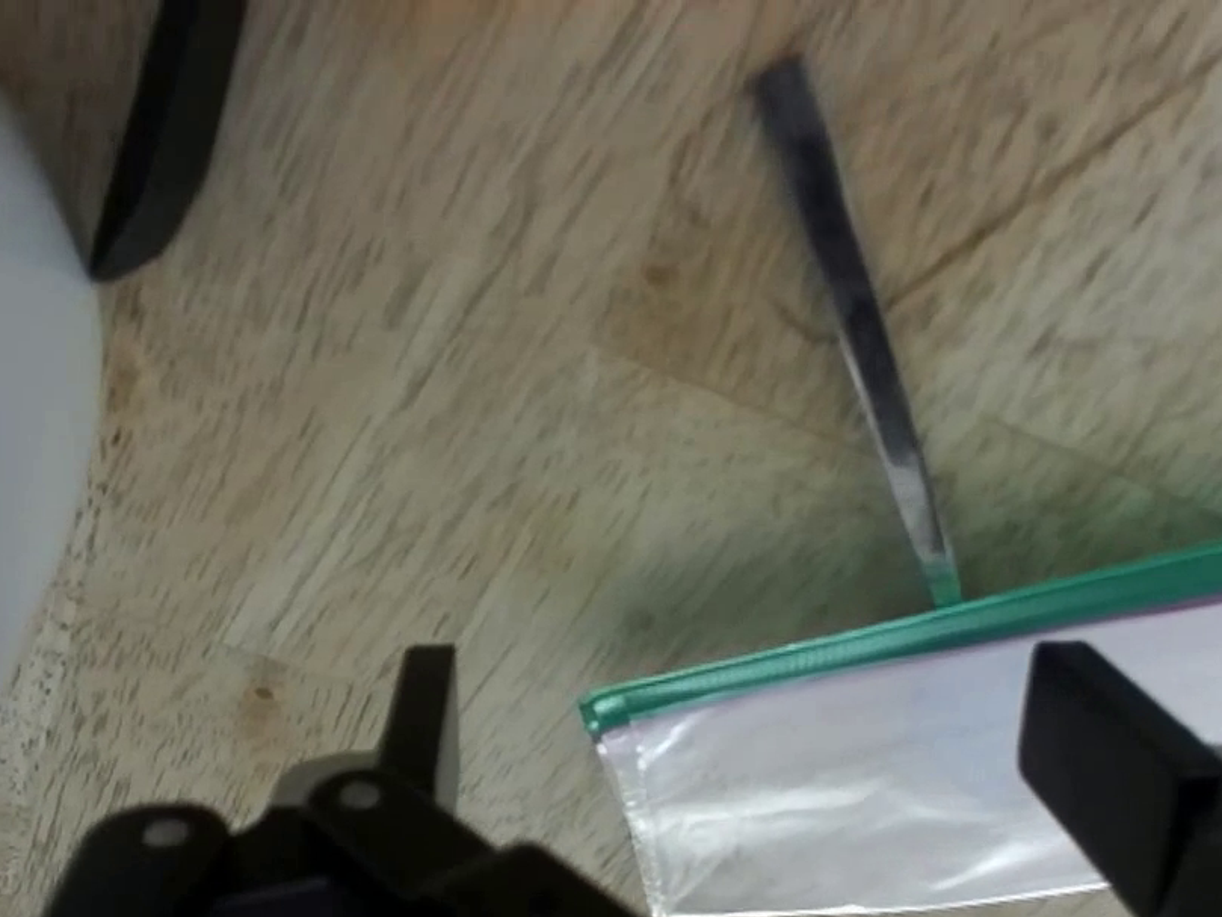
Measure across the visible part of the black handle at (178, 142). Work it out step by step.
True size ≈ 1.2 cm
Endpoints: (123, 127), (212, 152)
Apparent size = √((212 − 123)² + (152 − 127)²) = 92 px
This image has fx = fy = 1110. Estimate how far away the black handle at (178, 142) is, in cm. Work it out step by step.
Distance = focal length × true size ÷ apparent size = 1110 × 1.2 ÷ 92 = 14.5 cm
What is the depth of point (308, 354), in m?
0.17
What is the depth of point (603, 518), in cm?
19.0
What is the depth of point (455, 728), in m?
0.14
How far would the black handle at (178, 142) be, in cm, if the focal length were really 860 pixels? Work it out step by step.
Distance = focal length × true size ÷ apparent size = 860 × 1.2 ÷ 92 = 11.2 cm
